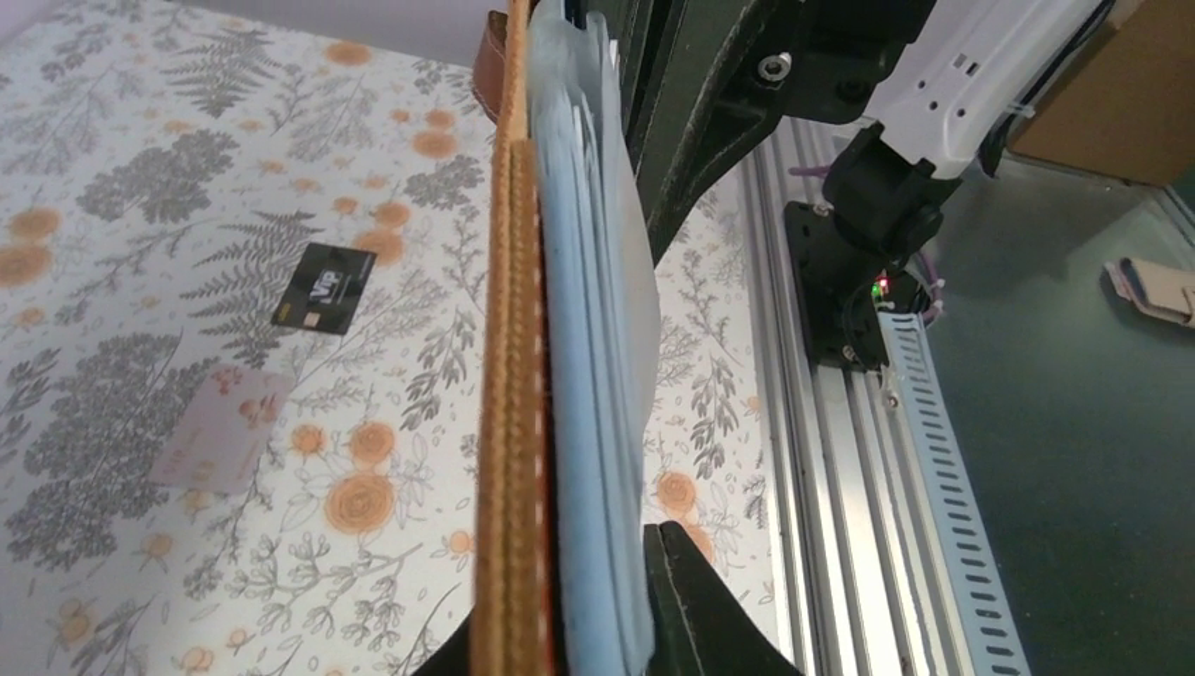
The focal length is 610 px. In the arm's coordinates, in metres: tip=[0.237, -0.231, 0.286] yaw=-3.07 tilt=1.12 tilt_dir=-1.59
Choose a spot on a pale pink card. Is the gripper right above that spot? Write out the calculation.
Pale pink card: at (221, 433)
Where the gripper would land: (611, 556)
Error right in the picture ≈ -0.195 m
Error up in the picture ≈ 0.154 m
Picture right, in the arm's axes = (cos(yaw), sin(yaw)) = (cos(-3.07), sin(-3.07)) = (-0.997, -0.072)
Picture up, in the arm's axes = (-sin(yaw), cos(yaw)) = (0.072, -0.997)
Move = error right × picture right + error up × picture up = -0.195 × (-0.997, -0.072) + 0.154 × (0.072, -0.997) = (0.206, -0.139) m
New position = tip + move = (0.237, -0.231) + (0.206, -0.139) = (0.443, -0.370) m
Length of the move = √(0.206² + (-0.139)²) = 0.249 m
Lined up (within 0.02 m)? 0.249 ≥ 0.02, so no
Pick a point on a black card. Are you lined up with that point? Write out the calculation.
Black card: at (330, 278)
Where the gripper would land: (611, 556)
Error right in the picture ≈ -0.166 m
Error up in the picture ≈ 0.292 m
Picture right, in the arm's axes = (cos(yaw), sin(yaw)) = (cos(-3.07), sin(-3.07)) = (-0.997, -0.072)
Picture up, in the arm's axes = (-sin(yaw), cos(yaw)) = (0.072, -0.997)
Move = error right × picture right + error up × picture up = -0.166 × (-0.997, -0.072) + 0.292 × (0.072, -0.997) = (0.187, -0.279) m
New position = tip + move = (0.237, -0.231) + (0.187, -0.279) = (0.424, -0.510) m
Length of the move = √(0.187² + (-0.279)²) = 0.336 m
Lined up (within 0.02 m)? 0.336 ≥ 0.02, so no
